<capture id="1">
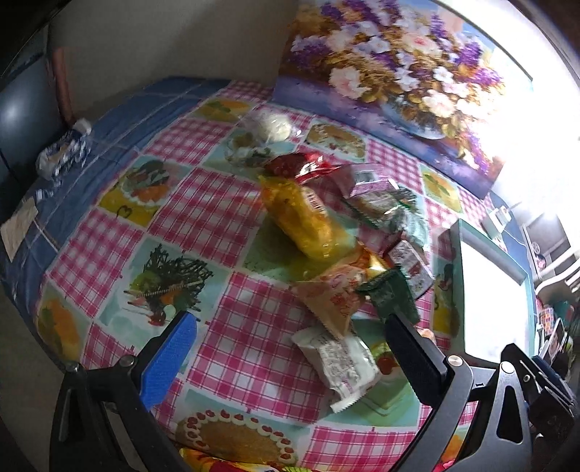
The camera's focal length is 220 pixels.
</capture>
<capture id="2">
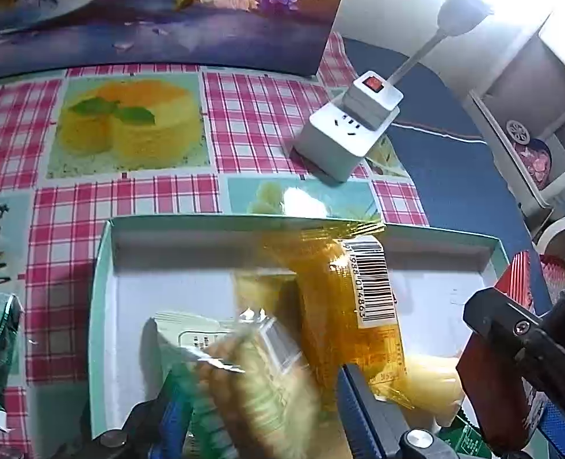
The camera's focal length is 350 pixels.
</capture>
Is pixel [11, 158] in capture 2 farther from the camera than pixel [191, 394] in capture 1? Yes.
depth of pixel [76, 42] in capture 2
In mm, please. 236 millimeters.
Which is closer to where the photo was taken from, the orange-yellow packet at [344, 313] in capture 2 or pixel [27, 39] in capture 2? The orange-yellow packet at [344, 313] in capture 2.
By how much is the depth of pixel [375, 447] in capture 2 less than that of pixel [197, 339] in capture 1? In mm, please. 111 millimeters.
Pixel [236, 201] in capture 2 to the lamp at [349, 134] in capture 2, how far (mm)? 97 millimeters.
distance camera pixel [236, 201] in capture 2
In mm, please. 226 millimeters.
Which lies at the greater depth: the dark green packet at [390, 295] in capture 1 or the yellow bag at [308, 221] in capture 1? The yellow bag.
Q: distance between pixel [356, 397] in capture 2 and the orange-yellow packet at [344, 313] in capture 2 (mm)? 69 millimeters.
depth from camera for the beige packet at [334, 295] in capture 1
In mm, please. 193 millimeters.
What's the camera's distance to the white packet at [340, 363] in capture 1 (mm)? 177 millimeters.
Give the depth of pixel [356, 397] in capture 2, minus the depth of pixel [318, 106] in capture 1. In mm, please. -315 millimeters.
